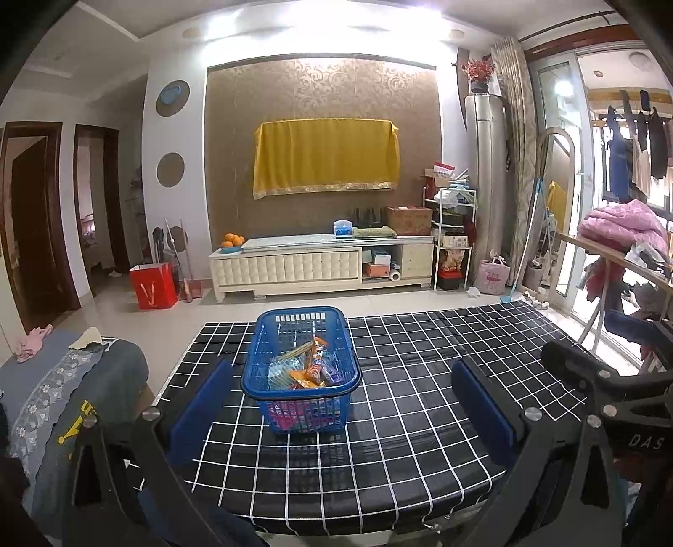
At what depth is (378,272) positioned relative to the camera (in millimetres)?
1976

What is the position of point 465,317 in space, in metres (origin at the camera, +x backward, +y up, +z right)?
(-0.750, -0.111, 0.398)

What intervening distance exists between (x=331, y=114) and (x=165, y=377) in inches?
86.80

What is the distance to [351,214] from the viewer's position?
211.4cm

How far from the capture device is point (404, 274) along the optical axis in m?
2.004

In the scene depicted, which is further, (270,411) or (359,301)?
(359,301)

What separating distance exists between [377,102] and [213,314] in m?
2.171

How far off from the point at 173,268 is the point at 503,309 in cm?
233.0

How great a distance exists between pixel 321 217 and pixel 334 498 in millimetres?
2025

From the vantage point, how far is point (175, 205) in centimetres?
186.7

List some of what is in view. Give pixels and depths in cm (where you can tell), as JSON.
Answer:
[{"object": "blue plastic basket", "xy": [301, 324], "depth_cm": 56.9}, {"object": "white TV cabinet", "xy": [320, 265], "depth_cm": 189.0}, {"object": "pink blanket", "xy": [623, 227]}, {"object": "red bag", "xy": [154, 286], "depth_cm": 168.4}, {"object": "black-and-white checked table", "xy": [404, 421], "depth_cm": 40.9}]

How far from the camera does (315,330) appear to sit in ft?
1.892

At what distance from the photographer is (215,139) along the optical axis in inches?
69.57

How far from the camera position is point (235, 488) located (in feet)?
0.886

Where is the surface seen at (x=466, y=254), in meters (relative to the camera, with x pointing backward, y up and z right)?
(-1.940, 0.233, 1.039)

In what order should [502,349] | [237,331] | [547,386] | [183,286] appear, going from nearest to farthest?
[547,386], [502,349], [237,331], [183,286]

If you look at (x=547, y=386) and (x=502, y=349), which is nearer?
(x=547, y=386)

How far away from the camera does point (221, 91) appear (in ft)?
5.273
